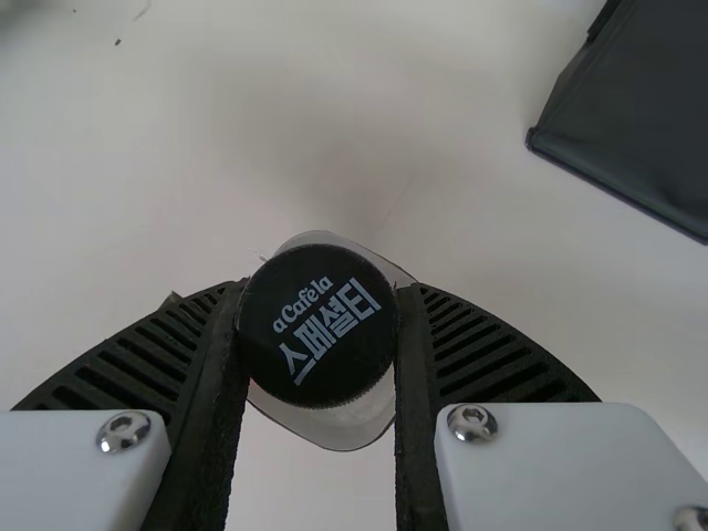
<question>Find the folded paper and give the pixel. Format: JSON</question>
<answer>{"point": null}</answer>
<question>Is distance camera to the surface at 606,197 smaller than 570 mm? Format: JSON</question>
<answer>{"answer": true}</answer>
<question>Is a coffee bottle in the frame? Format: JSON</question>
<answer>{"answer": true}</answer>
